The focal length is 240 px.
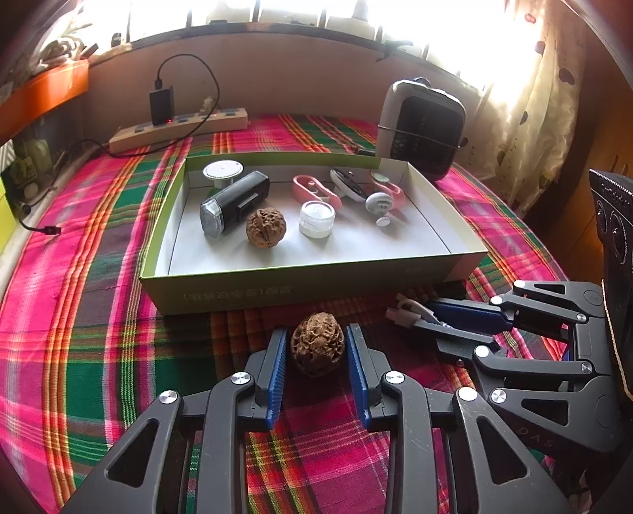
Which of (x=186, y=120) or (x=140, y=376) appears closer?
(x=140, y=376)

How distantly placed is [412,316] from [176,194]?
0.625 ft

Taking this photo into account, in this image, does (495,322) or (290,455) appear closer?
(290,455)

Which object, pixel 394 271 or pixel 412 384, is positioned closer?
pixel 412 384

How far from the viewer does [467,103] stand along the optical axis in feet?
1.67

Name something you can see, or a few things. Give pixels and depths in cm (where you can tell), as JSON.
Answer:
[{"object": "brown walnut", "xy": [317, 347], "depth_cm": 10.2}, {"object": "grey heater", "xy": [421, 128], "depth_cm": 24.8}, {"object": "black light", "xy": [234, 204], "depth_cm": 16.7}, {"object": "clear jar", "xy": [316, 219]}, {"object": "shallow green box", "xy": [308, 284], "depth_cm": 13.2}, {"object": "power strip", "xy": [178, 126], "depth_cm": 29.9}]

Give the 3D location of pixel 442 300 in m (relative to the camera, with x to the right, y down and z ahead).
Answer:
(0.080, 0.019, 0.138)

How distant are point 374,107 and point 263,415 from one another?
63.1 centimetres

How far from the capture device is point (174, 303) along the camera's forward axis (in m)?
0.12

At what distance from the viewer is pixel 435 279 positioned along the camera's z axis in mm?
167

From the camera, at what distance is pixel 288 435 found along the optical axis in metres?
0.10

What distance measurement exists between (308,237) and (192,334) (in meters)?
0.11

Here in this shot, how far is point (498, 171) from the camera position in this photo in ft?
1.89

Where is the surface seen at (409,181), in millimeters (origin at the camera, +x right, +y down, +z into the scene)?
(107, -100, 251)

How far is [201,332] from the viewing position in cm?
12.5

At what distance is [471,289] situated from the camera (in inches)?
7.15

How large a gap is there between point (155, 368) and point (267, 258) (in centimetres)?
10.3

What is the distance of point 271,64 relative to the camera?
36.0 cm
